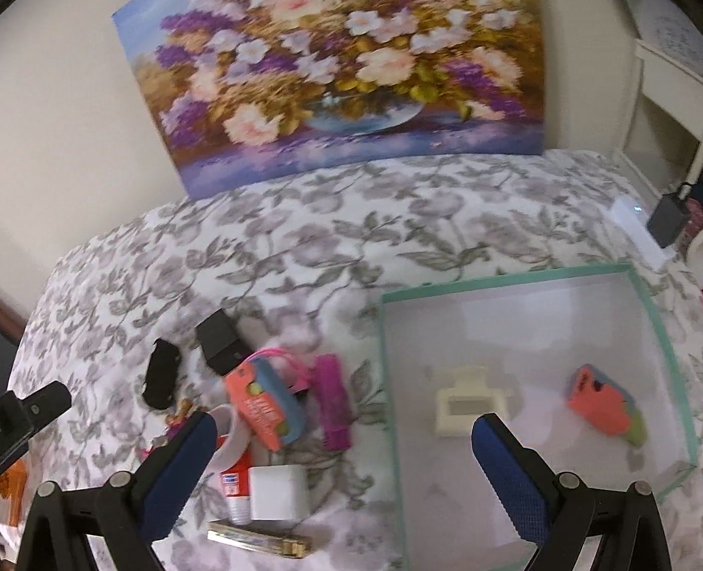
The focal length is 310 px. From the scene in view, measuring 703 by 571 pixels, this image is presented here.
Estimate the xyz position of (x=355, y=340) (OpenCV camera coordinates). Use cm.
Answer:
(0.4, 4.8, 26.8)

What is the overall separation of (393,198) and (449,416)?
273 mm

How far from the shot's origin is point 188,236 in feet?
1.348

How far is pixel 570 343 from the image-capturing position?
22.7 cm

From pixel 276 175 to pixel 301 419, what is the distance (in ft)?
1.216

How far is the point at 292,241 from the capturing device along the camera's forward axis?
1.172 ft

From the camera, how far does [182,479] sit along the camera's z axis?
0.224ft

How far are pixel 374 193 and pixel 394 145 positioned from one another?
10.2cm

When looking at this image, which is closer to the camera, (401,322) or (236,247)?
(401,322)

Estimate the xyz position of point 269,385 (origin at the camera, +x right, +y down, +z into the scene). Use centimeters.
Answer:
(-6.1, 7.3, 21.2)

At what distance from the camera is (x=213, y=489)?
0.658 ft

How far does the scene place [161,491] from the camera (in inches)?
2.21

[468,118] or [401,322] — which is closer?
[401,322]

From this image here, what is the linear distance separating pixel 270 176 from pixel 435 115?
0.865 feet

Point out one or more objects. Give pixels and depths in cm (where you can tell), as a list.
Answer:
- white cube (279, 491): 17.6 cm
- gold harmonica (258, 538): 15.9 cm
- flower painting (337, 71): 34.2 cm
- coral toy (607, 404)
- black toy car (162, 373): 25.7 cm
- black box (221, 341): 25.7 cm

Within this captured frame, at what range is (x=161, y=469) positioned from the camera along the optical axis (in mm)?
61

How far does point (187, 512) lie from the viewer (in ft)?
0.615

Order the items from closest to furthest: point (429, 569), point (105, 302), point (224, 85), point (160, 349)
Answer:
1. point (429, 569)
2. point (160, 349)
3. point (224, 85)
4. point (105, 302)
